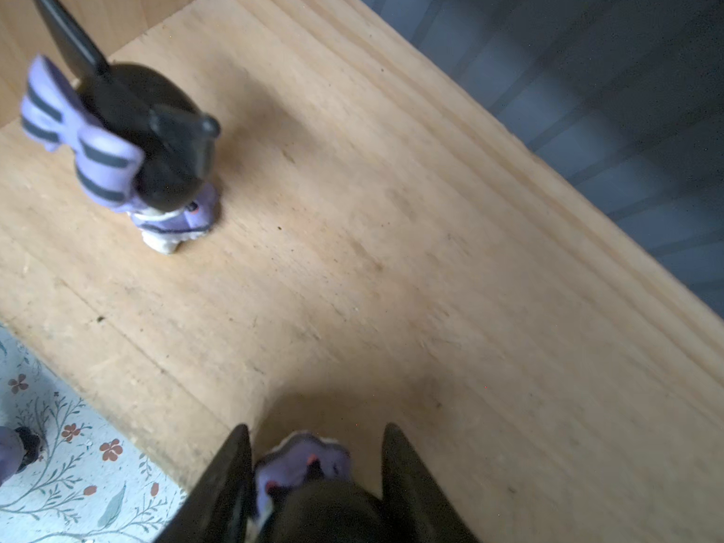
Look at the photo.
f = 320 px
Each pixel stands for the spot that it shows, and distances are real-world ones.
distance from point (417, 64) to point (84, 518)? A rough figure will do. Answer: 38 centimeters.
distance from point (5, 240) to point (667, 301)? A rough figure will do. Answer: 28 centimeters.
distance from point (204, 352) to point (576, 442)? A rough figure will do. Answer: 15 centimeters.
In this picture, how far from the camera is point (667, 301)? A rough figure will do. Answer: 18 centimeters.
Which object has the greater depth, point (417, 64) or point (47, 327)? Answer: Point (417, 64).
